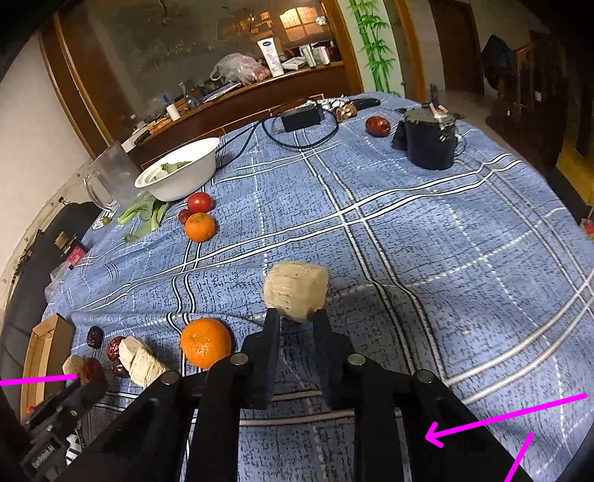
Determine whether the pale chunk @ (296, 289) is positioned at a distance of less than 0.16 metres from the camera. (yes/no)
Yes.
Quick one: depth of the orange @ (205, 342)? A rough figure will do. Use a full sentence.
In camera coordinates, the orange @ (205, 342) has a depth of 0.12 metres.
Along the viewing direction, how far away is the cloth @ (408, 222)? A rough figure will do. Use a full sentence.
The cloth @ (408, 222) appears at a camera distance of 0.16 metres.
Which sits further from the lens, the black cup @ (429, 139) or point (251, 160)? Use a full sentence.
Checking point (251, 160) against the black cup @ (429, 139), the farther from the camera turns out to be point (251, 160).
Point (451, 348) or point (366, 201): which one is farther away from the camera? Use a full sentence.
Of point (451, 348) and point (366, 201), the more distant from the viewpoint is point (366, 201).
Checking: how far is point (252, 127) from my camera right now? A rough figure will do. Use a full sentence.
From the viewpoint of this photo, point (252, 127) is 0.44 metres away.
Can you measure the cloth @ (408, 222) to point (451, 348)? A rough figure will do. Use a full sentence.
The straight-line distance between the cloth @ (408, 222) and point (451, 348) is 0.10 metres.
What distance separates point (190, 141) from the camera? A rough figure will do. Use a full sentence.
In this image, the depth of point (190, 141) is roughly 0.81 metres.
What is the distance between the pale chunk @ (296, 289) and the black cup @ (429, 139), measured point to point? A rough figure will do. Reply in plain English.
Straight-line distance, the pale chunk @ (296, 289) to the black cup @ (429, 139): 0.19 metres.
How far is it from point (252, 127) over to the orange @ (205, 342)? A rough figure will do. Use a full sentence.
Measured in 3D, the distance from point (252, 127) to the orange @ (205, 342) is 0.46 metres.
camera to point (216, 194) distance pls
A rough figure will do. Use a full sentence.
Point (216, 194) lies at roughly 0.28 metres from the camera.
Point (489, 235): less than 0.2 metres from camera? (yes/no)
Yes.
